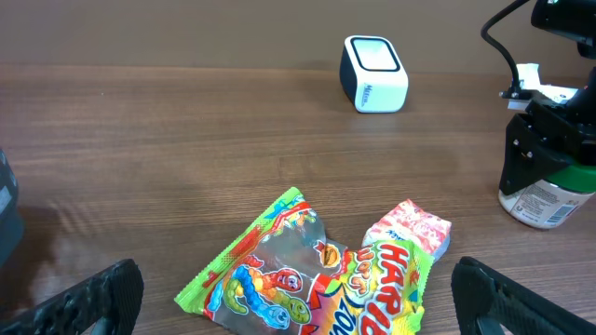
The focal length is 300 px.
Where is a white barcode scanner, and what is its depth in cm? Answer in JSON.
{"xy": [373, 77], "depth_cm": 46.7}
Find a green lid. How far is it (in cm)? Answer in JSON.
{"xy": [574, 178], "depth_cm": 28.0}
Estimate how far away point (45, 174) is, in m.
0.323
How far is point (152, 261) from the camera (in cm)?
25.8
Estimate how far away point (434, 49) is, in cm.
63.3
